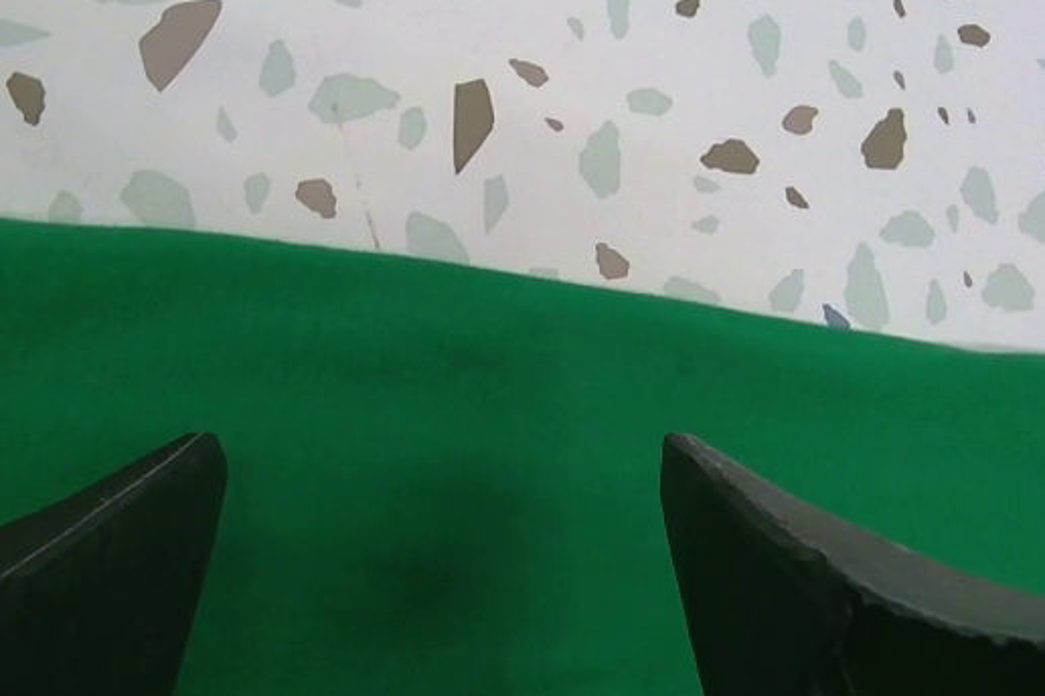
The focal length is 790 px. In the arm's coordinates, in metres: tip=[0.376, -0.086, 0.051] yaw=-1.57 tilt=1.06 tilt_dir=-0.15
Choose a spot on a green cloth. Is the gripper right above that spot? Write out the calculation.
Green cloth: pixel (440, 591)
Spot straight below the gripper: (403, 459)
Offset right in the image ≈ 0.009 m
Offset up in the image ≈ -0.029 m
Image right, in the arm's axes = (cos(yaw), sin(yaw)) = (cos(-1.57), sin(-1.57)) = (0.001, -1.000)
Image up, in the arm's axes = (-sin(yaw), cos(yaw)) = (1.000, 0.001)
Move = offset right * image right + offset up * image up = 0.009 * (0.001, -1.000) + (-0.029) * (1.000, 0.001) = (-0.029, -0.009) m
Goal = tip + move = (0.376, -0.086) + (-0.029, -0.009) = (0.347, -0.095) m
Length of the move = sqrt((-0.029)^2 + (-0.009)^2) = 0.030 m
Lined up (within 0.02 m)? 0.030 >= 0.02, so no
